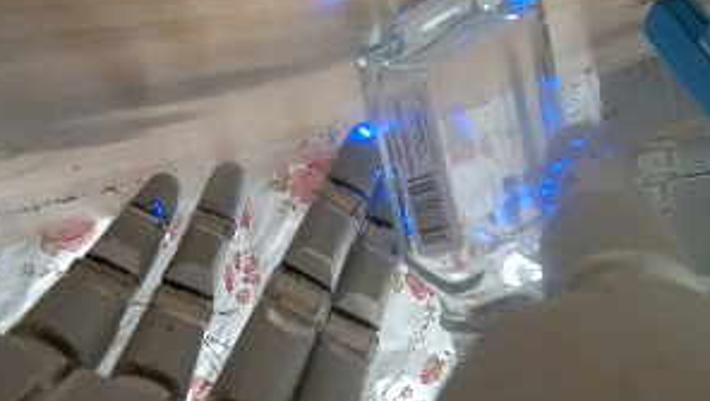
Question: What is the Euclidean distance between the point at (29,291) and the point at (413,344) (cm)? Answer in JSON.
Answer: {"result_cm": 46.6}

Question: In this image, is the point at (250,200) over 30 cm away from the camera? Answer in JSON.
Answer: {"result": true}

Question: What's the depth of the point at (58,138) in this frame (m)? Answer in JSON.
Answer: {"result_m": 0.147}

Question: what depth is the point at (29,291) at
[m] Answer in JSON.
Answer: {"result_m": 0.493}

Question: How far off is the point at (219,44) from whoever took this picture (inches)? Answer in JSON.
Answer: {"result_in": 4.5}

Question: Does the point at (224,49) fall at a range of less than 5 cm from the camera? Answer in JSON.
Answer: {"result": false}

